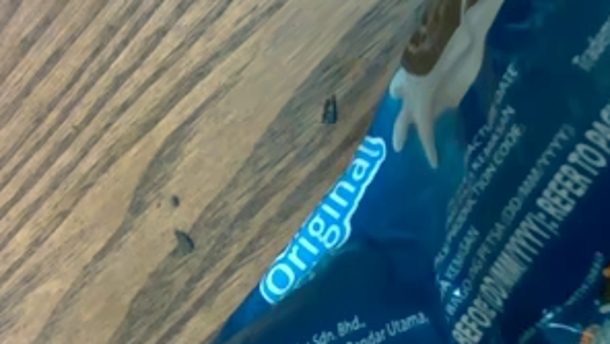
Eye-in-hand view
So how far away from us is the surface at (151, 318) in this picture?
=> roughly 14.0 centimeters
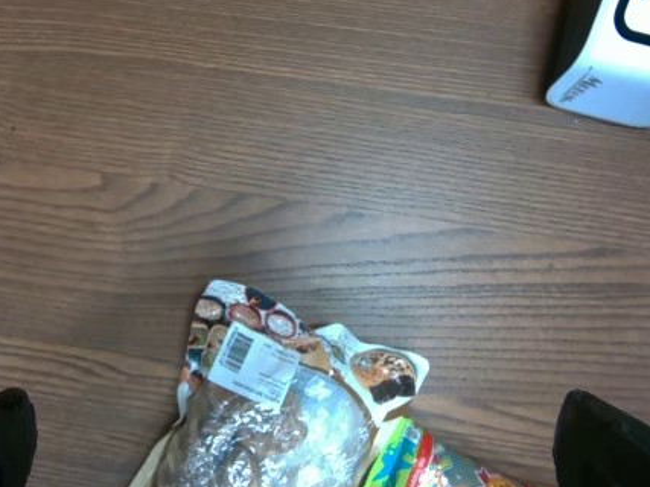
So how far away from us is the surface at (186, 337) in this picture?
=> roughly 33.6 centimeters
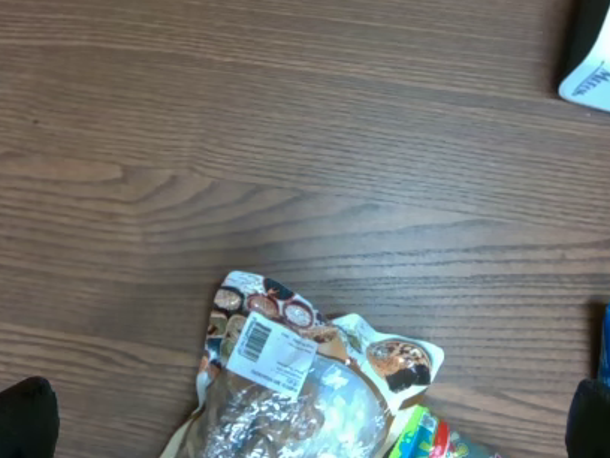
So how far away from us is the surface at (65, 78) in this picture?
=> roughly 35.9 centimeters
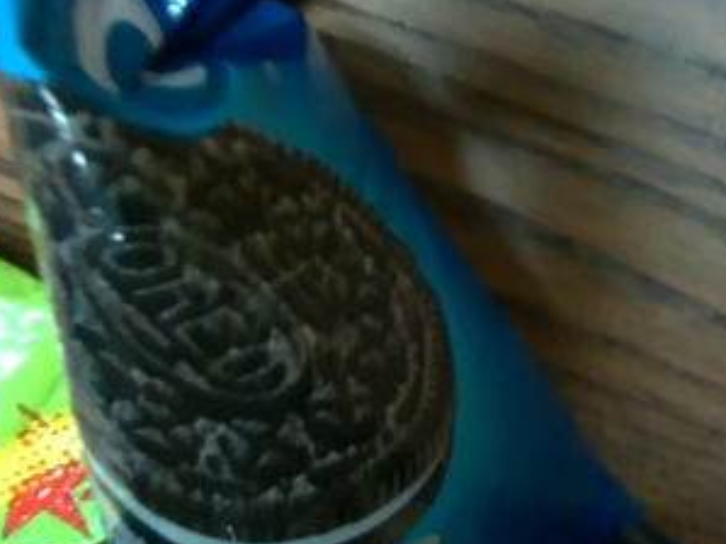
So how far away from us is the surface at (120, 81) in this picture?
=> roughly 6.1 centimeters
